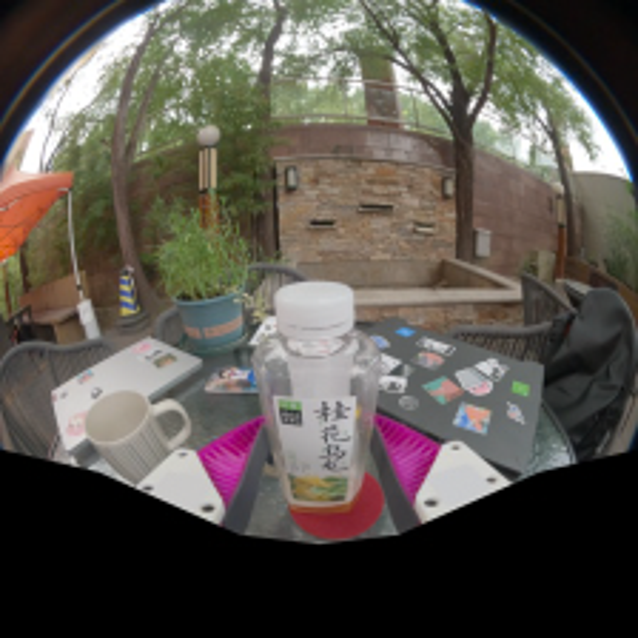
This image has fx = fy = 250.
Depth estimate for point (465, 160), please.
2.63 metres
Depth estimate for point (300, 106), please.
2.46 metres
Depth estimate for point (442, 200), please.
2.92 metres
Depth estimate for point (254, 143), please.
2.11 metres
Depth estimate for point (320, 252), please.
3.07 metres
Depth estimate for point (482, 442), please.
0.19 metres
quick q: point (403, 152) under 6 metres from the cam? True or false?
true
